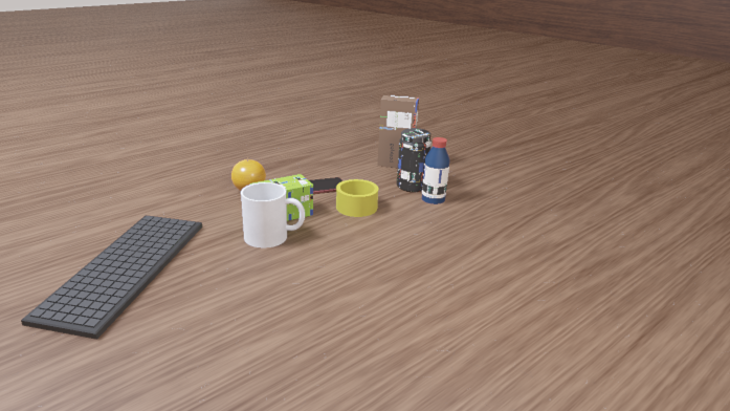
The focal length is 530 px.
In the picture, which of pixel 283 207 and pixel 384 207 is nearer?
pixel 283 207

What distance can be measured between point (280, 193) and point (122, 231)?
1.098 feet

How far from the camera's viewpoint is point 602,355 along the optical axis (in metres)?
0.794

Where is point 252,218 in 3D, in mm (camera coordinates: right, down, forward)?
(-211, 25, 992)

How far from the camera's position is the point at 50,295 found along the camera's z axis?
82.8 centimetres

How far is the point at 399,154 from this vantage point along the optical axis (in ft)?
4.113

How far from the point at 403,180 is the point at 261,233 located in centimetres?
40.3

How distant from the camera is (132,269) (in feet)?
2.957

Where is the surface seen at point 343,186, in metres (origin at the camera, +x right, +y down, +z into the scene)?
(-0.049, -0.043, 1.189)

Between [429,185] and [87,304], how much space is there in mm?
732

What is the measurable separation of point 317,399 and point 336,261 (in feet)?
1.098

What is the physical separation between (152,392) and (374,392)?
0.291 meters

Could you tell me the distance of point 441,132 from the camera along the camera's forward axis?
5.520 feet

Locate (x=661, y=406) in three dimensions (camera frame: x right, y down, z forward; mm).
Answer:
(379, 257, 714)

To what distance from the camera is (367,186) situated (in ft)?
3.942

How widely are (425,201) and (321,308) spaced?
460mm

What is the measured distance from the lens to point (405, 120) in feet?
4.416

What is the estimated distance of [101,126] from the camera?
1.635 metres

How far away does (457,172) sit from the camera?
1.395 m
